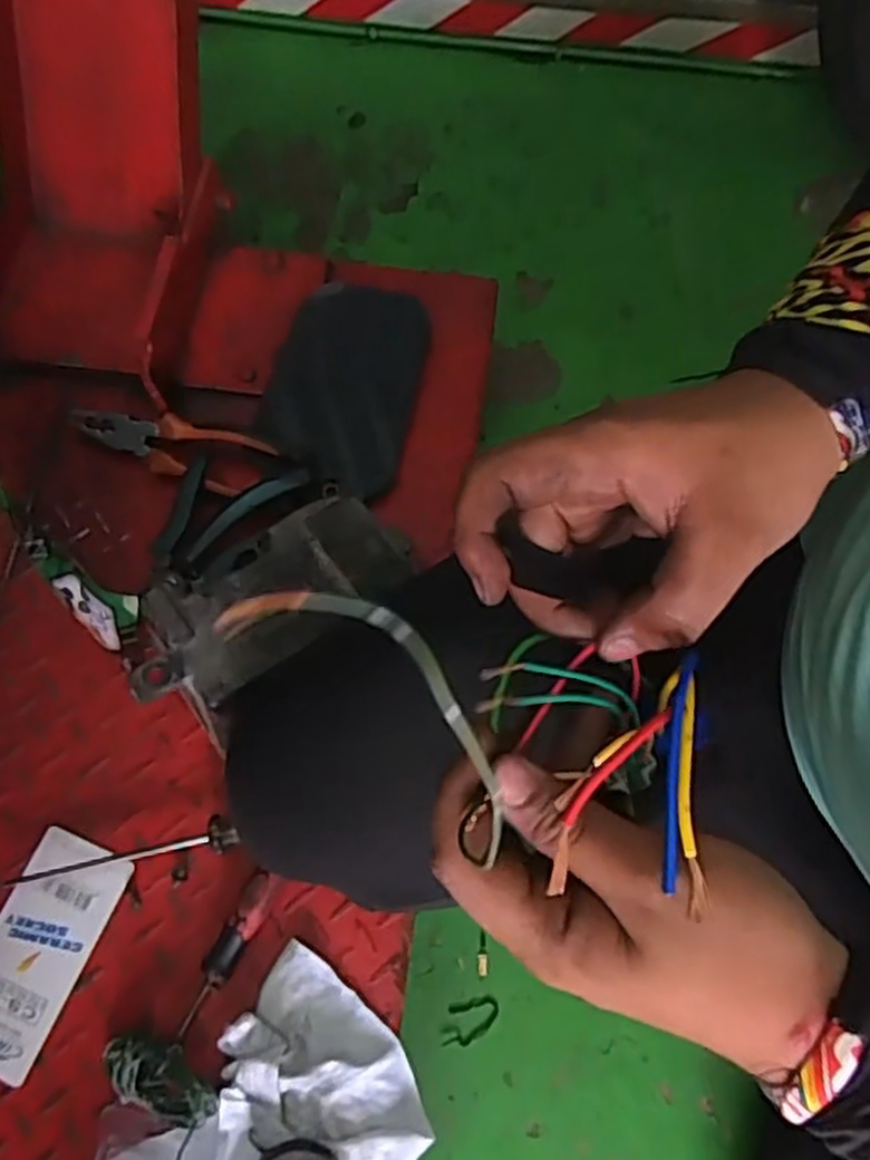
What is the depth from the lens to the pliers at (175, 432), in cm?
65.8
